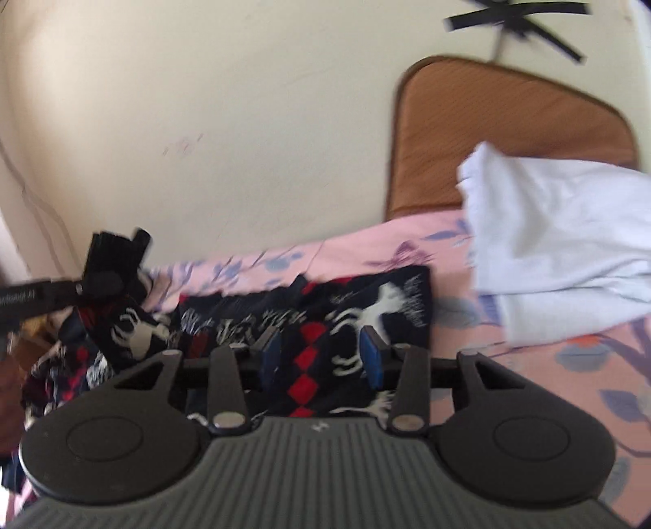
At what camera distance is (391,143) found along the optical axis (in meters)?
0.333

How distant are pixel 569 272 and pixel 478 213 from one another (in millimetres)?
95

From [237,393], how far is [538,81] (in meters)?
0.389

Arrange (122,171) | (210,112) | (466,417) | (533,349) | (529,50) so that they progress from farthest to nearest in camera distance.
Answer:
(122,171) > (210,112) > (529,50) > (533,349) > (466,417)

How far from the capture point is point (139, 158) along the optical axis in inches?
17.54

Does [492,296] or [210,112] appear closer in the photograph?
[492,296]

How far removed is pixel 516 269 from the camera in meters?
0.193

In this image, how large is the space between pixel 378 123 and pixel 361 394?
0.945ft

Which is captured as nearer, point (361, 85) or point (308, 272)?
point (361, 85)

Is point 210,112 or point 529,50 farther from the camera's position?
point 210,112

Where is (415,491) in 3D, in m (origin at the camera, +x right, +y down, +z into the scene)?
(0.017, 0.039, 0.039)

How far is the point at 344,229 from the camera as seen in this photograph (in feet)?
1.372

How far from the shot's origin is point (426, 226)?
0.351 meters

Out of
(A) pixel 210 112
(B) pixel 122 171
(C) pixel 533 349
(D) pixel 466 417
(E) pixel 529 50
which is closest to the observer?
(D) pixel 466 417

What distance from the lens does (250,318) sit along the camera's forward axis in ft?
1.012

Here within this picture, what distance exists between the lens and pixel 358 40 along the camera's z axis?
0.901 ft

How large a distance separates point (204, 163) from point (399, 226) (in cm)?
29.7

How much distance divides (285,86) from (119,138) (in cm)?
33.9

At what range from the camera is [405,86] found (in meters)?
0.284

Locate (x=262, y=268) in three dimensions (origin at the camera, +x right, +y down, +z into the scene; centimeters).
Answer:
(-8.1, 1.0, 44.0)

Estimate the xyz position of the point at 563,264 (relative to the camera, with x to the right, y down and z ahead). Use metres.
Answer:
(0.186, 0.002, 0.173)

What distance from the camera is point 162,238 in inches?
21.00

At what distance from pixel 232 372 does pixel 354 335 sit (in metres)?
0.185
